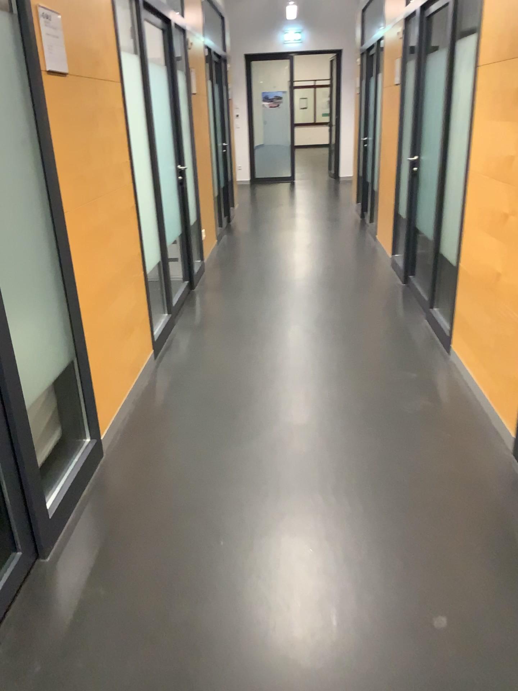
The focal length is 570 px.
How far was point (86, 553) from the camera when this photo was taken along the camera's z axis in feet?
6.59

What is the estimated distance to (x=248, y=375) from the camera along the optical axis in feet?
10.9

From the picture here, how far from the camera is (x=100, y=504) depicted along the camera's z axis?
2.25 metres

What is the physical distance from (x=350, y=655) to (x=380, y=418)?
133 centimetres

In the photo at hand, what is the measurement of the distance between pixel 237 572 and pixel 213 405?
119cm

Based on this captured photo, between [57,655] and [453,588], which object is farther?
[453,588]

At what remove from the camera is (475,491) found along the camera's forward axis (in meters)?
2.24

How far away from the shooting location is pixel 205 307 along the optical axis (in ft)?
14.8

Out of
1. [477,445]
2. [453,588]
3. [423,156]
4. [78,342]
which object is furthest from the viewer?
[423,156]

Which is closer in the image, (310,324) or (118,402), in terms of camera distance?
(118,402)

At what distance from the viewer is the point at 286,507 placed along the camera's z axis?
7.18 ft

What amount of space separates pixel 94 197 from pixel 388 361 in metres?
1.86

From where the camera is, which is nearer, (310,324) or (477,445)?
(477,445)

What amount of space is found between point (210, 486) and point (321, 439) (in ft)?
1.90

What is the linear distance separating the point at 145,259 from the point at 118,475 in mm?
1556

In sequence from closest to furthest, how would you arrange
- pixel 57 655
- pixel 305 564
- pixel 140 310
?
1. pixel 57 655
2. pixel 305 564
3. pixel 140 310

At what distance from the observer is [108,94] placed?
8.85 feet

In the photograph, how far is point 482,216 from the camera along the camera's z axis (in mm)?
2768

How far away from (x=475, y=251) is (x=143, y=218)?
6.43ft

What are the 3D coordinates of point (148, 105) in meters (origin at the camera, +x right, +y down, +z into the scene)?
(-0.70, -1.48, 3.66)

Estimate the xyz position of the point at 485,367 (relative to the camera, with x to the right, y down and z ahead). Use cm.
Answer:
(113, 14, 285)

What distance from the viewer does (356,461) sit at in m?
2.46

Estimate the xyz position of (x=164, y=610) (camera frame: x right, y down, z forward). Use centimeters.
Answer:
(-29, 83, 176)
